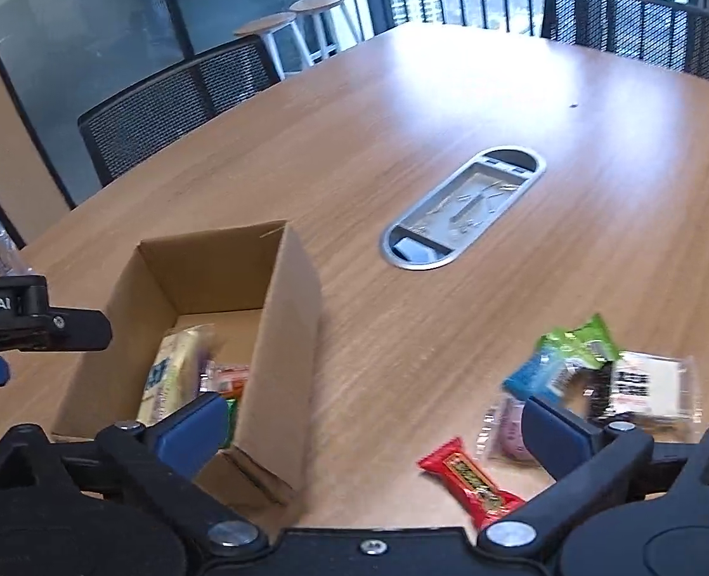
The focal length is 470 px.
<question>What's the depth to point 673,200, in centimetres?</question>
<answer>Around 44.4 centimetres</answer>
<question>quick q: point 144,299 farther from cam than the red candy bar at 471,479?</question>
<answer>Yes</answer>
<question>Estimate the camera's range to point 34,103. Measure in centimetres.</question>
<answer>Around 154.1 centimetres</answer>
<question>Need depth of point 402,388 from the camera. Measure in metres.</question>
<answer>Around 0.364 metres</answer>
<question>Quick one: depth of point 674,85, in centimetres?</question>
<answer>Around 63.4 centimetres</answer>
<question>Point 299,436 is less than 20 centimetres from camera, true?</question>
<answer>No</answer>
